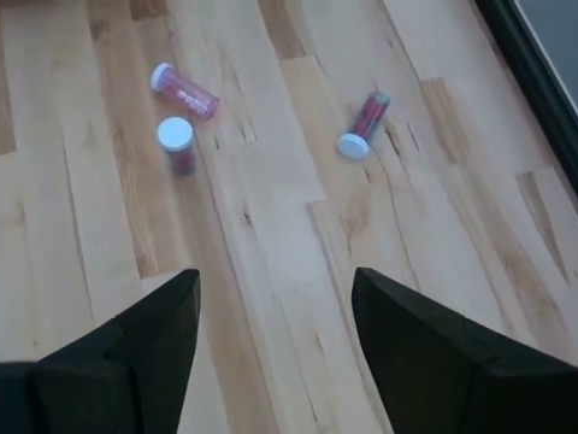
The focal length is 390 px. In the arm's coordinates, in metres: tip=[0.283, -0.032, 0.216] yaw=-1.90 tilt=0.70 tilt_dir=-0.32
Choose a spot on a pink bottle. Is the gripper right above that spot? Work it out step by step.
Pink bottle: pixel (170, 83)
Spot straight below the gripper: (257, 332)
Offset right in the picture ≈ -0.079 m
Offset up in the picture ≈ 0.220 m
Picture right, in the arm's axes = (cos(yaw), sin(yaw)) = (cos(-1.90), sin(-1.90)) = (-0.323, -0.946)
Picture up, in the arm's axes = (-sin(yaw), cos(yaw)) = (0.946, -0.323)
Move = offset right * picture right + offset up * picture up = -0.079 * (-0.323, -0.946) + 0.220 * (0.946, -0.323) = (0.234, 0.004) m
Goal = tip + move = (0.283, -0.032) + (0.234, 0.004) = (0.517, -0.028) m
Distance to move = sqrt(0.234^2 + 0.004^2) = 0.234 m
Lined up (within 0.02 m)? 0.234 >= 0.02, so no
